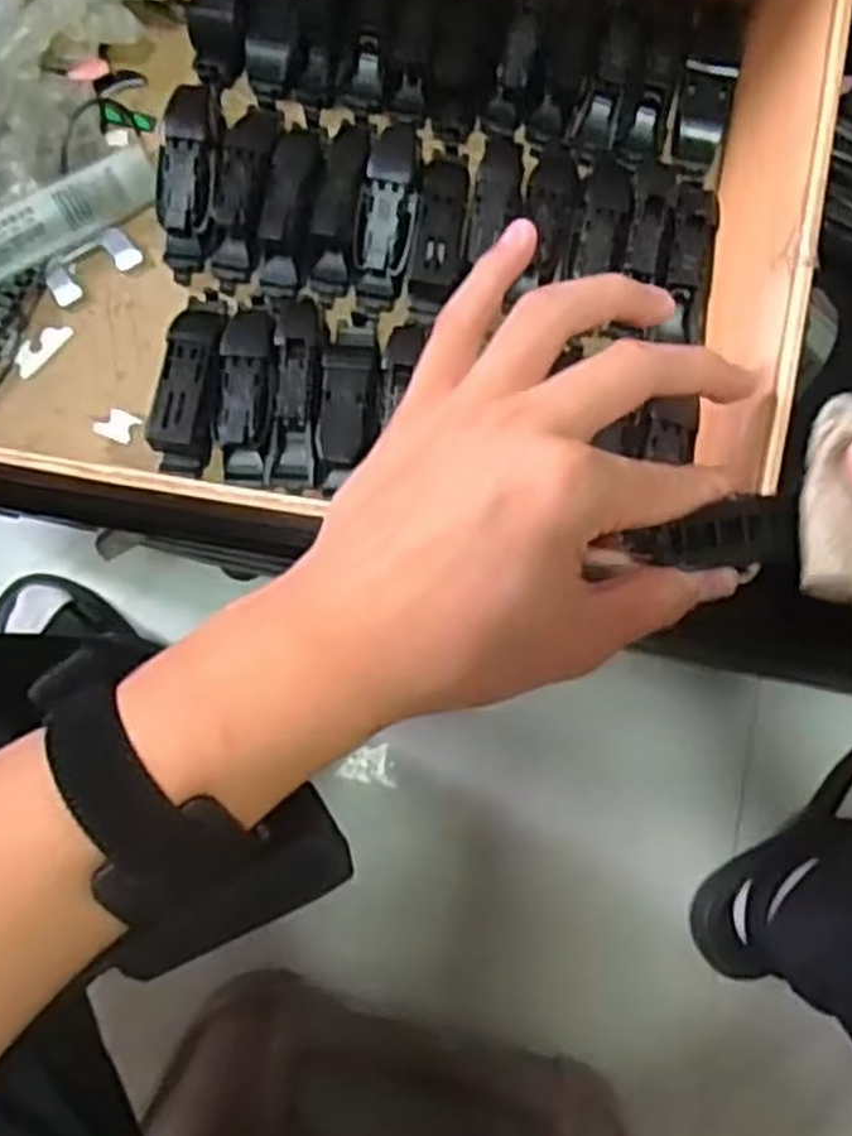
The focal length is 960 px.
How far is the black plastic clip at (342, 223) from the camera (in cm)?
39.6
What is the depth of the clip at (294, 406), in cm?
38.8
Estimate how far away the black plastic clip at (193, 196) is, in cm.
39.9
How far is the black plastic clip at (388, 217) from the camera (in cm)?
40.7
